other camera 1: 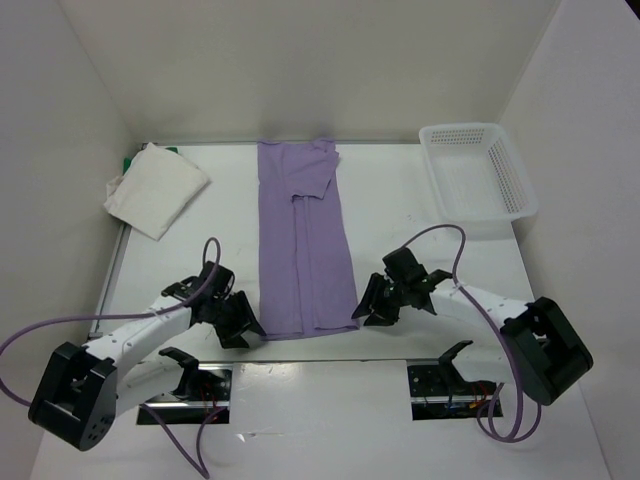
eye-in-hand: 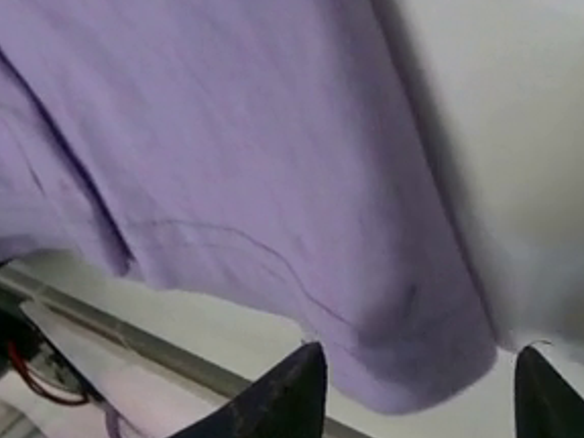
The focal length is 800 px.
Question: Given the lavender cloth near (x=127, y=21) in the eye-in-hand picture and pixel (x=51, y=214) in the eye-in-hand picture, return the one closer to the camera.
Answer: the lavender cloth near (x=127, y=21) in the eye-in-hand picture

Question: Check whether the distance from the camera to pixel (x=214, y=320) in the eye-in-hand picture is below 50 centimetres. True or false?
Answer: true

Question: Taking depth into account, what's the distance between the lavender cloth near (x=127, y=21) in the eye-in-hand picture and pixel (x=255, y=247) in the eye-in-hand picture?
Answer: 5.6 centimetres

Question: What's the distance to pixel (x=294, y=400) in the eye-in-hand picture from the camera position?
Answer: 12.0 centimetres

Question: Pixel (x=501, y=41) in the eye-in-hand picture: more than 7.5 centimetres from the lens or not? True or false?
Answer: true

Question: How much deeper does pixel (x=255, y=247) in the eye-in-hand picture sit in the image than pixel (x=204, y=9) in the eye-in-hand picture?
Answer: 4.4 centimetres

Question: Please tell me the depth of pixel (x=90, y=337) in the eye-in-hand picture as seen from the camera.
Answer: 38.2 centimetres

